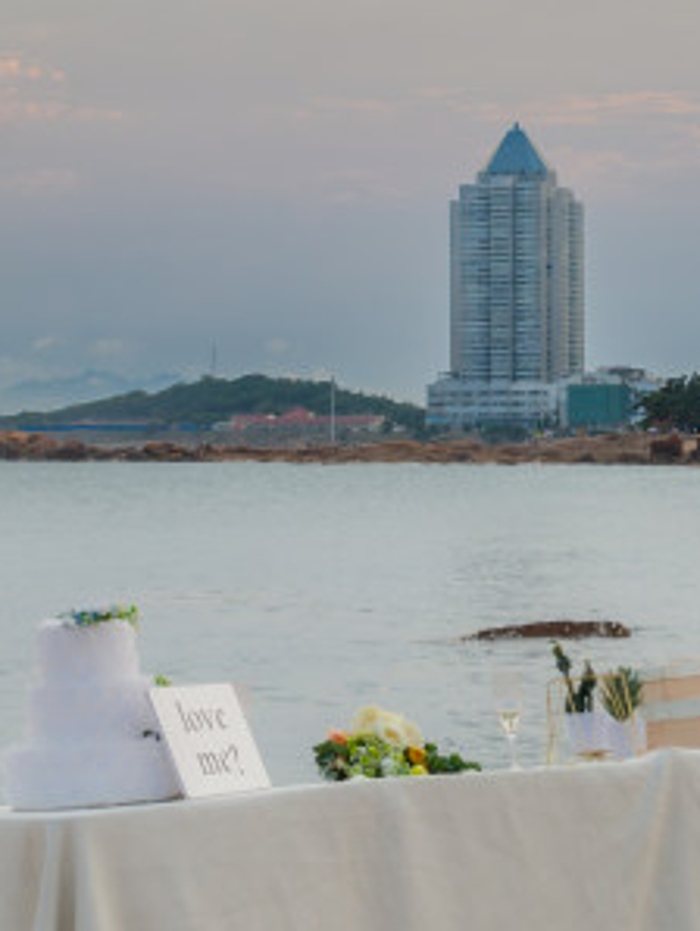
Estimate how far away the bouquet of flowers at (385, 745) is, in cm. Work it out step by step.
Opposite edges: (318, 771), (476, 762)
Actual span: about 36.5 cm
Span in pixels = sqrt((476 - 318)^2 + (771 - 762)^2) = 158 px
Focal length: about 2250 px
Distance = focal length * actual span / span in pixels = 2250 * 36.5 / 158 = 519.8 cm
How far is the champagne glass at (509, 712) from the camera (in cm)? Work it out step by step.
Opposite edges: (506, 668), (513, 768)
Actual span: about 25.6 cm
Span in pixels = sqrt((513 - 506)^2 + (768 - 668)^2) = 100 px
Distance = focal length * actual span / span in pixels = 2250 * 25.6 / 100 = 576.0 cm
